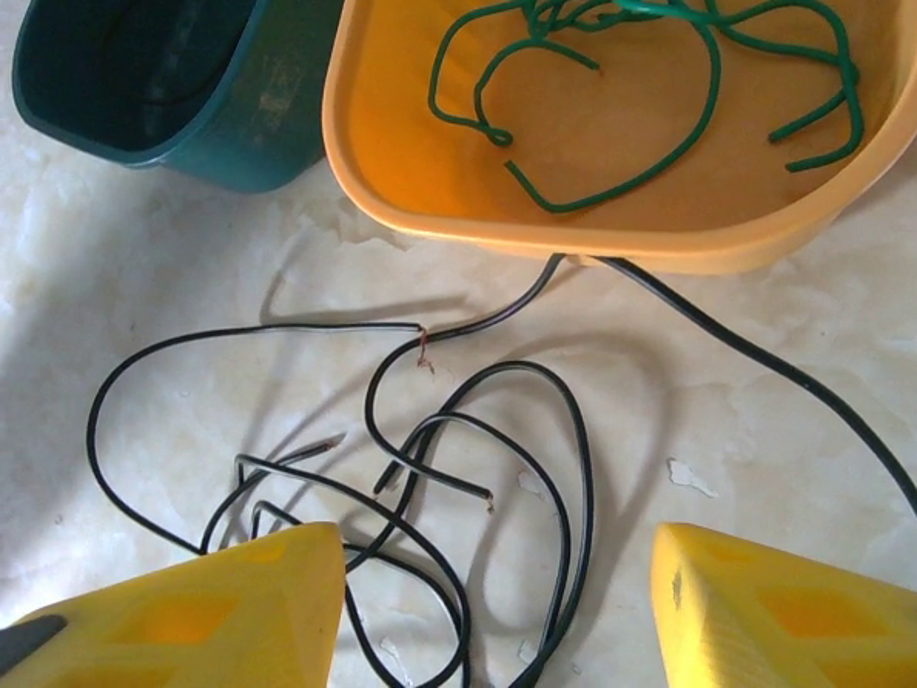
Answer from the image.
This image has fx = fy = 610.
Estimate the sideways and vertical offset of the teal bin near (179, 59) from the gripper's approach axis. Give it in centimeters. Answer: You'd move 17.1 cm to the left and 6.0 cm up.
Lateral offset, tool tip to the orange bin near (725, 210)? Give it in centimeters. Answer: Probably 7.4 cm to the right.
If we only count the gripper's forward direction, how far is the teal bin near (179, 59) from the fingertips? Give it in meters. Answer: Still 0.290 m.
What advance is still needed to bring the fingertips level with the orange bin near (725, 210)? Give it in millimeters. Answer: Something like 121 mm.
